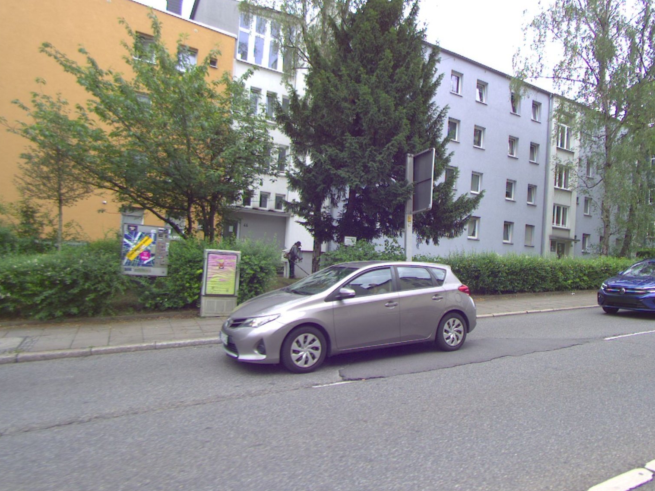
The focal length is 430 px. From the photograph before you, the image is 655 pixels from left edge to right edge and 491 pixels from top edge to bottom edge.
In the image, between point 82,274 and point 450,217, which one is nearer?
point 82,274

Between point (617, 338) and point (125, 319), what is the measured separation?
30.9ft

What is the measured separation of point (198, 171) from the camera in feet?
34.1

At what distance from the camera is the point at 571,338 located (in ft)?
24.0

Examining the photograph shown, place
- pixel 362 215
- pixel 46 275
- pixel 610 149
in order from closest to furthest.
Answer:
pixel 46 275
pixel 362 215
pixel 610 149

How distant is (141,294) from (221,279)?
163 cm

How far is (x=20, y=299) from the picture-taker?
8393 millimetres

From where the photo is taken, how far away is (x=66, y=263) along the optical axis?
8.48m

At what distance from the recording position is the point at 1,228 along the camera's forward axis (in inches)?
383

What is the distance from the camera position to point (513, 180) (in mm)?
27396

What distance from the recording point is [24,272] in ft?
27.2

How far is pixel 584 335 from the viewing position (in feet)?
25.2

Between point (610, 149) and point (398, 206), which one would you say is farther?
point (610, 149)

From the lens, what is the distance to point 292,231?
23.6 m

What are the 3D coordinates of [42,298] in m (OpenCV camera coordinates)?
(-5.38, 0.96, 8.57)

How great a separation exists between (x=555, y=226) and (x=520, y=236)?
368 centimetres

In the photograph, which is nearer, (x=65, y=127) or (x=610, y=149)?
(x=65, y=127)

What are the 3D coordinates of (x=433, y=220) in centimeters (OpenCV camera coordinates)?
(385, -87, 1508)

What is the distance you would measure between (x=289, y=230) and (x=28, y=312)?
52.5 feet

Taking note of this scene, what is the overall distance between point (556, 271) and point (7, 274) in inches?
614

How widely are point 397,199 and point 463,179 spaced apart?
15.5m

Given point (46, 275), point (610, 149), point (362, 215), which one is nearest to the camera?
point (46, 275)

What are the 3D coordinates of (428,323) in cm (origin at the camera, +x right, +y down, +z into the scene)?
(159, 118, 657)
